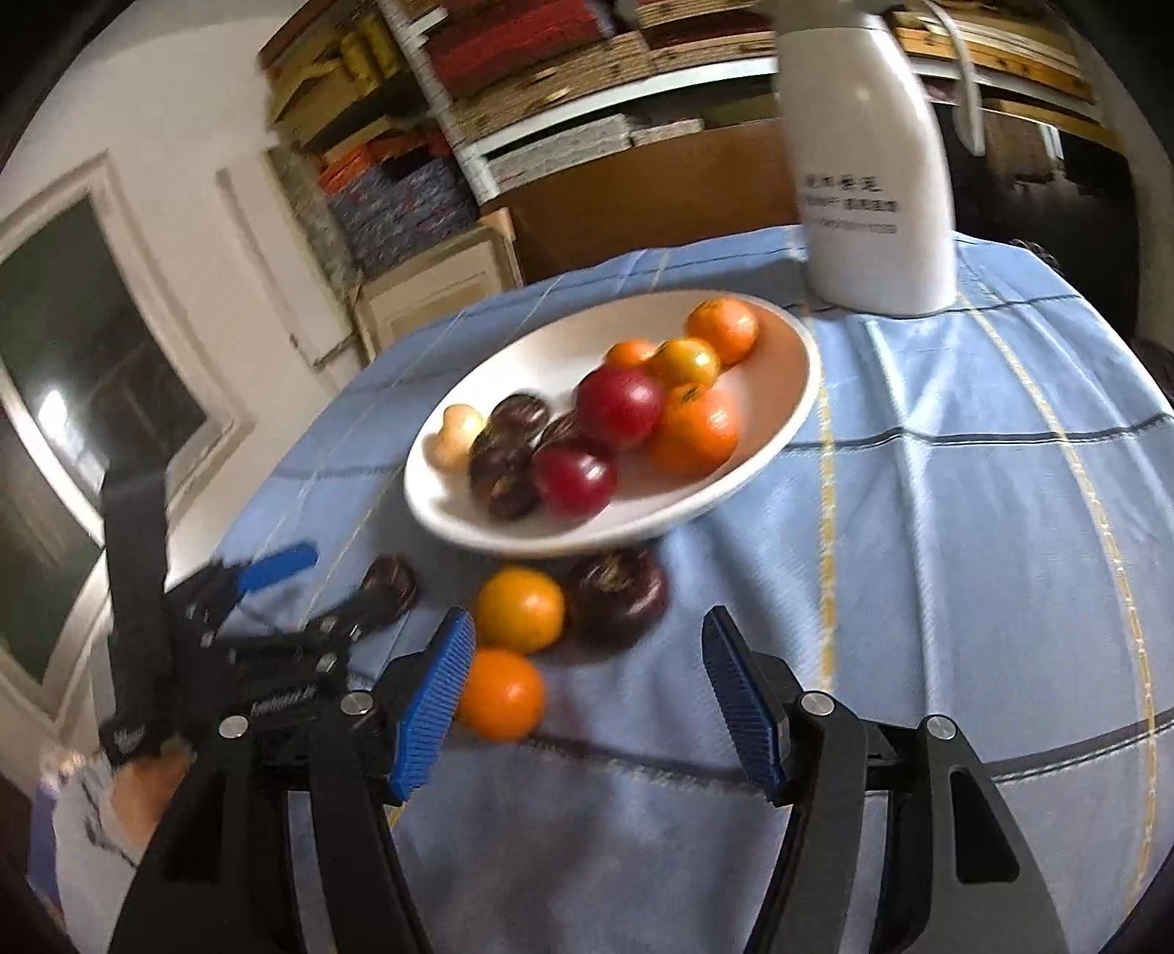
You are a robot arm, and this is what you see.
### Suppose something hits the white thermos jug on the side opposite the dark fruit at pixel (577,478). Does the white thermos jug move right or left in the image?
left

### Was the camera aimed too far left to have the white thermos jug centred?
yes

